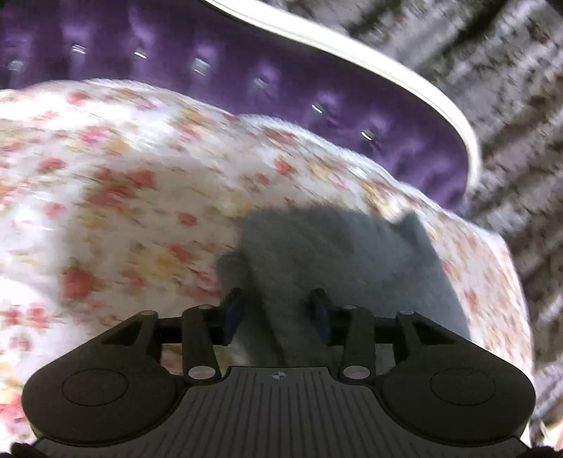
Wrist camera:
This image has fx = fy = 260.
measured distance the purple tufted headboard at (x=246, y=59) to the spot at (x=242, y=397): 36 cm
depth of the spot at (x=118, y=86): 21 cm
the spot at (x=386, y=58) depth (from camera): 31 cm
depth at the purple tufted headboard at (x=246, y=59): 29 cm
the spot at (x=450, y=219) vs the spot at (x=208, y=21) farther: the spot at (x=450, y=219)
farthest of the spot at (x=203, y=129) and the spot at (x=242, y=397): the spot at (x=203, y=129)
